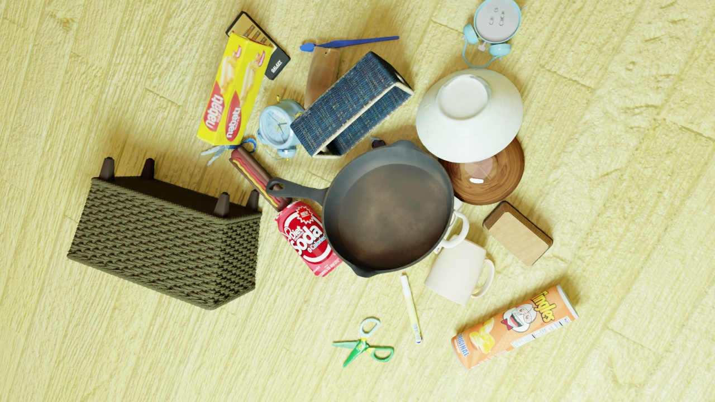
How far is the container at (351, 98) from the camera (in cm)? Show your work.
Edges: (305, 150), (396, 70)
Real size parallel to the image plane: about 20.7 cm
Size in the image = sqrt((396 - 305)^2 + (150 - 70)^2) = 121 px
Focal length: about 510 px
Distance = focal length * real size / size in the image = 510 * 20.7 / 121 = 87.2 cm
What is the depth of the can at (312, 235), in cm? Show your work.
Edges: (286, 207), (334, 268)
Real size parallel to the image plane: about 14.8 cm
Size in the image = sqrt((334 - 286)^2 + (268 - 207)^2) = 78 px
Distance = focal length * real size / size in the image = 510 * 14.8 / 78 = 96.8 cm
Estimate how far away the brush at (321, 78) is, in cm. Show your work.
Edges: (317, 46), (305, 109)
Real size parallel to the image plane: about 11.8 cm
Size in the image = sqrt((317 - 305)^2 + (109 - 46)^2) = 64 px
Distance = focal length * real size / size in the image = 510 * 11.8 / 64 = 94.0 cm
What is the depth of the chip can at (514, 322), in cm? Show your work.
Edges: (457, 356), (568, 301)
Real size parallel to the image plane: about 21.6 cm
Size in the image = sqrt((568 - 457)^2 + (356 - 301)^2) = 124 px
Distance = focal length * real size / size in the image = 510 * 21.6 / 124 = 88.8 cm
